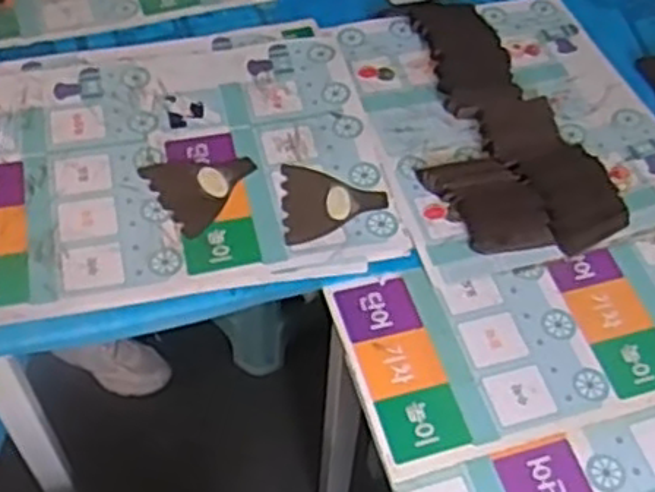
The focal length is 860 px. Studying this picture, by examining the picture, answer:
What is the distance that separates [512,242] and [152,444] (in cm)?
94.0

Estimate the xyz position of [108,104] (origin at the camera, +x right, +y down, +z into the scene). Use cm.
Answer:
(-28.1, -18.1, 111.9)

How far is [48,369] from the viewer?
164.1 cm

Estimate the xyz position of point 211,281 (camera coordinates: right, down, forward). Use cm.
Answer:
(-13.1, 4.0, 97.6)

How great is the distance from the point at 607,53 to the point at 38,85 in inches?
30.49

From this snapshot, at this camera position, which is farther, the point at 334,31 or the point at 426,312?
the point at 334,31

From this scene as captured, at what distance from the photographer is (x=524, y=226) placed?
3.361ft

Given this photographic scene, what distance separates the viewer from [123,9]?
124.2cm

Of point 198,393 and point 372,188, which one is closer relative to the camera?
point 372,188

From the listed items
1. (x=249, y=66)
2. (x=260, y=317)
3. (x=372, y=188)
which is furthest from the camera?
(x=260, y=317)

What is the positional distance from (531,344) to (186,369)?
897 mm

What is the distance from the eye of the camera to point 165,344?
1.684 metres

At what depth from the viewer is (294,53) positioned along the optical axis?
118.2 cm

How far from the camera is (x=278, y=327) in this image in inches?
64.70

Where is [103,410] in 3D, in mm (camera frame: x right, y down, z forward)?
(-429, 315, 1667)

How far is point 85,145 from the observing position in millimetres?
1079

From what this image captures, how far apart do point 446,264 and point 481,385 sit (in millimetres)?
154

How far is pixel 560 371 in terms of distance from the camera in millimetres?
936

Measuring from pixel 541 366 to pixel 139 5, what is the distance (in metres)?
0.758

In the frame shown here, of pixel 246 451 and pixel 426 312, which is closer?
pixel 426 312

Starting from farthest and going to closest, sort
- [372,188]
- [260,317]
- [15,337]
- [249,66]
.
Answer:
[260,317] → [249,66] → [372,188] → [15,337]

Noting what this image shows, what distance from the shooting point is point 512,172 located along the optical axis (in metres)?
1.053

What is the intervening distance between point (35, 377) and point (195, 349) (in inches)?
11.71
